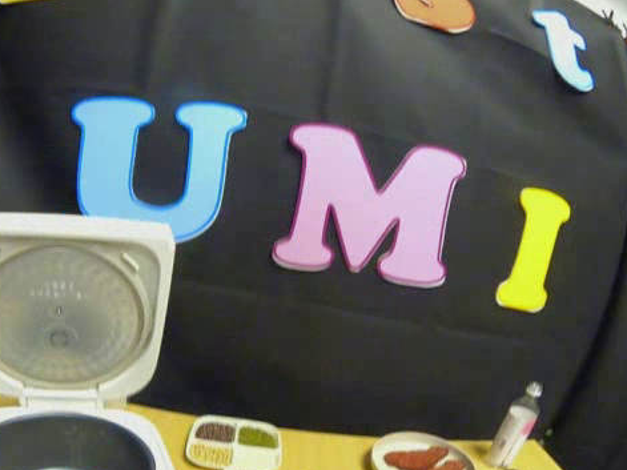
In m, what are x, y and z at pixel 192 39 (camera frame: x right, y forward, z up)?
(-0.203, 0.731, 0.443)

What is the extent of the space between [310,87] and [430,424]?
812 mm

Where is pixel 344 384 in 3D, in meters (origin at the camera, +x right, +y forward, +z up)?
(0.072, 0.797, -0.328)

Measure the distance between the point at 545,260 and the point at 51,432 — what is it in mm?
969

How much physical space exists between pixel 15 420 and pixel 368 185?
0.70 metres

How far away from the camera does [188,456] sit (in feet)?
1.79

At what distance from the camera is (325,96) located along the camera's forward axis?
77.4 cm

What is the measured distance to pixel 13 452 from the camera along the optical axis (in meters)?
0.32

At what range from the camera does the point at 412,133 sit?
2.595 ft

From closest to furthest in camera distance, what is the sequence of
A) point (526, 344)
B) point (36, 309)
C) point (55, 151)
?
point (36, 309) < point (55, 151) < point (526, 344)

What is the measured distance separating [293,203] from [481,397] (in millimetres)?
630

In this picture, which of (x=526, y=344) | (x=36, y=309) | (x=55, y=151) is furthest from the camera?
(x=526, y=344)

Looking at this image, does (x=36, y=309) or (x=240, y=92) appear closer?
(x=36, y=309)

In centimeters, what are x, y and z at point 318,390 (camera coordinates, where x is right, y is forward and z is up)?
(2.2, 79.2, -34.4)

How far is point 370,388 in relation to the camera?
2.636 feet

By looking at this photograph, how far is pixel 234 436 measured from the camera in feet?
2.06

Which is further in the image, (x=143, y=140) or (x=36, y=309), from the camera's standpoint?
(x=143, y=140)

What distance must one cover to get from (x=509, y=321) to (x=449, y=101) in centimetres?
51.8

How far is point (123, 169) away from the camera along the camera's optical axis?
0.73 m

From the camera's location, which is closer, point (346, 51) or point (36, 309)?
point (36, 309)

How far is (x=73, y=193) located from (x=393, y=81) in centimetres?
66.6

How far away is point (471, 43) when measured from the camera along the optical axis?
792 mm

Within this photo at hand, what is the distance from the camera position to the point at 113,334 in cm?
41.7
